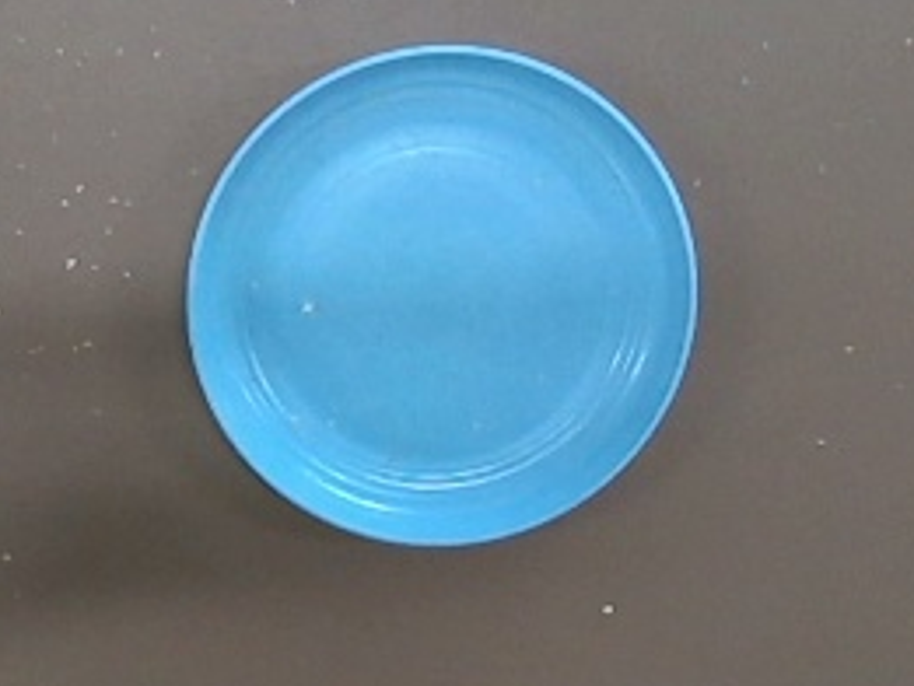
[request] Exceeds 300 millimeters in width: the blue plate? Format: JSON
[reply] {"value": false}
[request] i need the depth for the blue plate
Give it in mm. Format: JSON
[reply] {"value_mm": 540}
